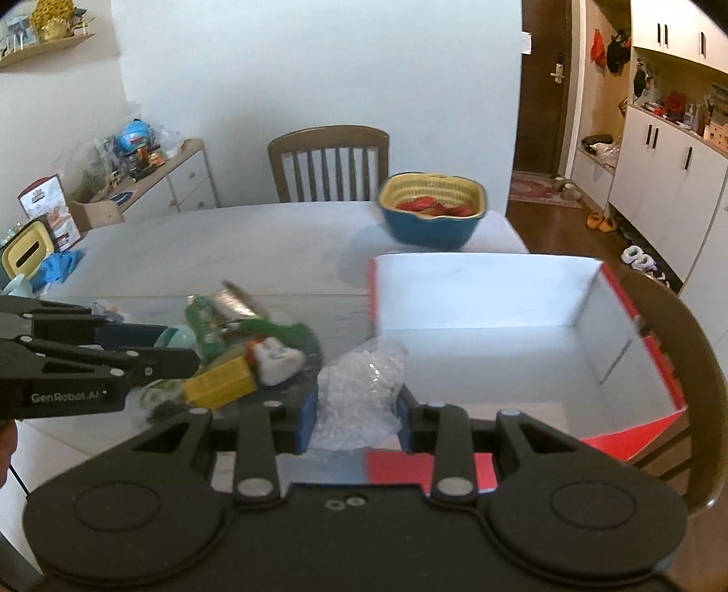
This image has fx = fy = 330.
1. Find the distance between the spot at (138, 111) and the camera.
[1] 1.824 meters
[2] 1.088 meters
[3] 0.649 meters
2
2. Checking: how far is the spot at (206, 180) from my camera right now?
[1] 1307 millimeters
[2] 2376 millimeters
1
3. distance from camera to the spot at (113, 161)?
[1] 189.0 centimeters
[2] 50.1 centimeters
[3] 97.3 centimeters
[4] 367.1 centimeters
3
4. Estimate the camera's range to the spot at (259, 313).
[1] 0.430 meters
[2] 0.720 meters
1
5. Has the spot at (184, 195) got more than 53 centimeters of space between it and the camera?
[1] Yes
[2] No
1
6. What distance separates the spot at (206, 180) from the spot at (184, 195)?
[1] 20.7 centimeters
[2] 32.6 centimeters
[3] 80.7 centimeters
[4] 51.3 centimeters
1
